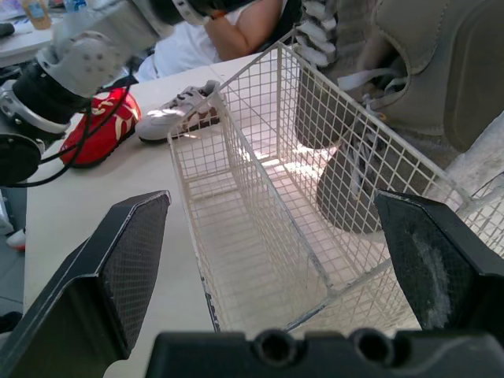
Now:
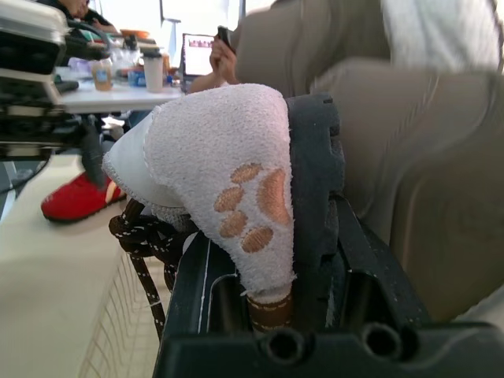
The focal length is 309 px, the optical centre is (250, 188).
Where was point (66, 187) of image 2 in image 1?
[74, 133]
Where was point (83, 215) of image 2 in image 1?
[102, 156]
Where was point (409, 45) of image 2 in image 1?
out of view
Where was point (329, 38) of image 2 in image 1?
out of view
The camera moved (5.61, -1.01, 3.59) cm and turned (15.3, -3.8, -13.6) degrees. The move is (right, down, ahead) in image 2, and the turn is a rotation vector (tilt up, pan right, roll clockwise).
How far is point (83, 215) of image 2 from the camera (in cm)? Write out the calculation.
Same point in image 1: (102, 156)
Lens distortion: small
Corrected for the turn = (102, 156) rotated by (-15.3, 3.8, 13.6) degrees = (129, 207)
Parallax in x = 129 − 83 = 46 px
Pixels from centre = 129 − 250 = -121 px
Depth = (focal length × move right − pixels from centre × move ahead) / parallax = (309 × 5.61 − (-121) × 3.59) / 46 = (1733.49 − (-434.39)) / 46 = 2167.88 / 46 = 47.1 cm
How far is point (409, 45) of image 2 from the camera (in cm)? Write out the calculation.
Same point in image 1: out of view, so can't triangulate
Depth ≈ 11.2 cm
